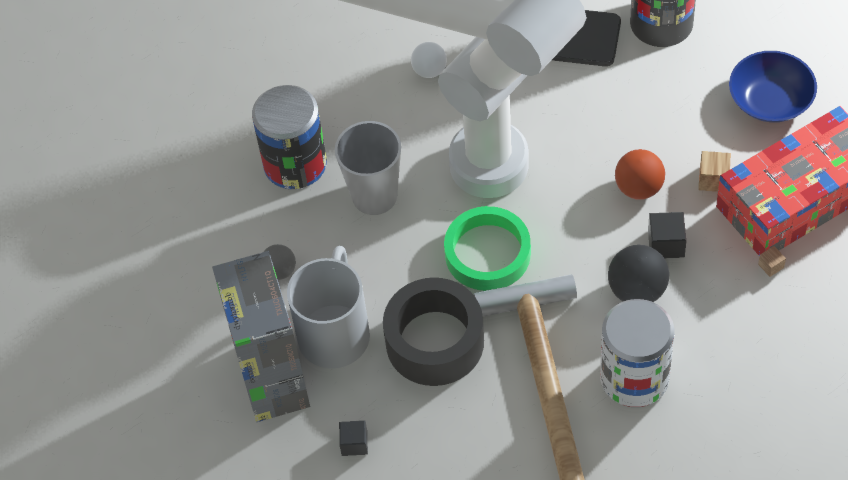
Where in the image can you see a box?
(789, 185)

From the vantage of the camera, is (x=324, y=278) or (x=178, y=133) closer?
(x=324, y=278)

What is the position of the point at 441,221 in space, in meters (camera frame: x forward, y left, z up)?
(2.215, -0.020, 0.021)

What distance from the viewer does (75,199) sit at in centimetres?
225.9

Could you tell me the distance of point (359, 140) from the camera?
7.194ft

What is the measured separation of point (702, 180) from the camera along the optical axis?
7.214 ft

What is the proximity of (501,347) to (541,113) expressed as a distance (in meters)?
0.315

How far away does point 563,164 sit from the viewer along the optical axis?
224.6 centimetres

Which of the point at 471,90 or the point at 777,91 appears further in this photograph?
the point at 777,91

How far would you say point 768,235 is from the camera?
6.959 feet

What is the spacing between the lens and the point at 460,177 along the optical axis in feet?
7.257

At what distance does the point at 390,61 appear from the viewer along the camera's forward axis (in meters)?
2.339

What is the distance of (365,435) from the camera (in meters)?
2.048

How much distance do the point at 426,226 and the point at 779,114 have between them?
1.417 ft

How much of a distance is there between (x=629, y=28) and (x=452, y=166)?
0.992 ft

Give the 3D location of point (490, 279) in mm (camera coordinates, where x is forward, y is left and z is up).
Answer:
(2143, -73, -43)

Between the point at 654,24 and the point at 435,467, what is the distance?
606 mm

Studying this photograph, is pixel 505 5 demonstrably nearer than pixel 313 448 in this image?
Yes
